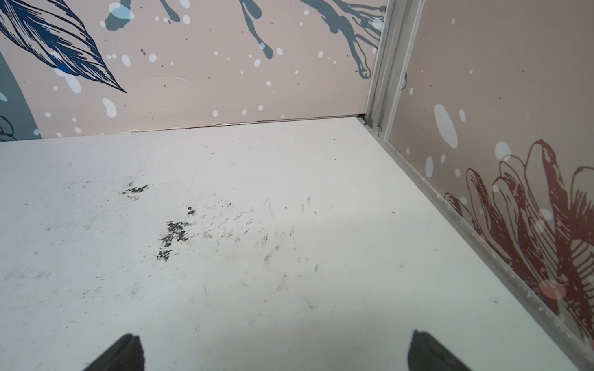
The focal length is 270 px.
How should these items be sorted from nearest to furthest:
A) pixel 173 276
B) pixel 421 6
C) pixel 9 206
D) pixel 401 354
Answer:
pixel 401 354 < pixel 173 276 < pixel 9 206 < pixel 421 6

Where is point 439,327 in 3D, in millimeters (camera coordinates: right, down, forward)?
(106, 100, 214)

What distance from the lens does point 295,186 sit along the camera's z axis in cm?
33.2

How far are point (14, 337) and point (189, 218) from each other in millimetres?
151

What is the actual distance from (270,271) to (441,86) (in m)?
0.32

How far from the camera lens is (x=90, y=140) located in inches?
15.01

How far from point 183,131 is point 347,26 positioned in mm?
299

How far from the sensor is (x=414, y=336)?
0.10 metres

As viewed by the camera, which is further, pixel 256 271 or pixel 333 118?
pixel 333 118

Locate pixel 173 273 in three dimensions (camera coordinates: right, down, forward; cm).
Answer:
(-10.7, 7.1, 22.9)

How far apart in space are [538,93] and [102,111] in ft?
1.80

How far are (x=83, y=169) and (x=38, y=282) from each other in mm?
164

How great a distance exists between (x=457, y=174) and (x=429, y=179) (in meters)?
0.06

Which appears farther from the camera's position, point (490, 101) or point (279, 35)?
point (279, 35)

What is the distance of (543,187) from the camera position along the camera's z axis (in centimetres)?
27.1

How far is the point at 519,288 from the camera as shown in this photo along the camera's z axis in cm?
30.0

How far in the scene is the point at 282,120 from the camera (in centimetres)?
50.2

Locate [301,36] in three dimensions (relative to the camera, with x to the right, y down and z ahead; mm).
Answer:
(6, -217, 432)

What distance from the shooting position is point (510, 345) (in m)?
0.21

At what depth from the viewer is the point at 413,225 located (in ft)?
0.96

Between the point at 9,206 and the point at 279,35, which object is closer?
the point at 9,206

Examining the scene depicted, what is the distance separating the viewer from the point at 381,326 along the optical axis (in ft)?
0.69

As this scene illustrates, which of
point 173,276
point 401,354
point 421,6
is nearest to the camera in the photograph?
point 401,354
